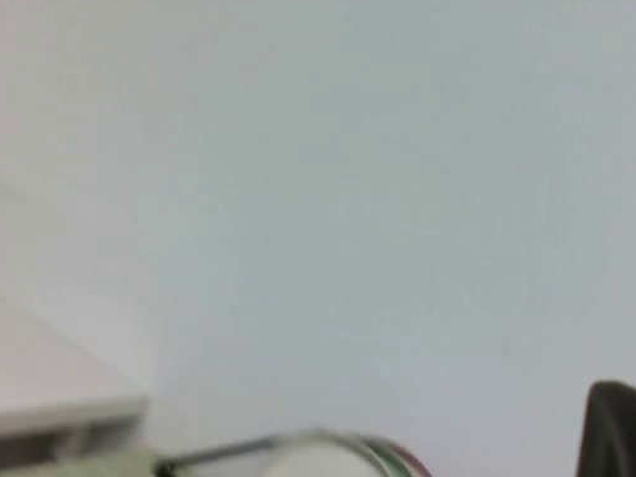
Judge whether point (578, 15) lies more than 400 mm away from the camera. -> Yes
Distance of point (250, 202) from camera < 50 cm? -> No
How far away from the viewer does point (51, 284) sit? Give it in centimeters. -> 123.4 cm
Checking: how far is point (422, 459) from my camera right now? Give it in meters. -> 0.883 m
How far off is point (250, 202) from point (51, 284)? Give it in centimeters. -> 40.6 cm
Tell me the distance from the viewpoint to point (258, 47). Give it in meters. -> 1.031 m
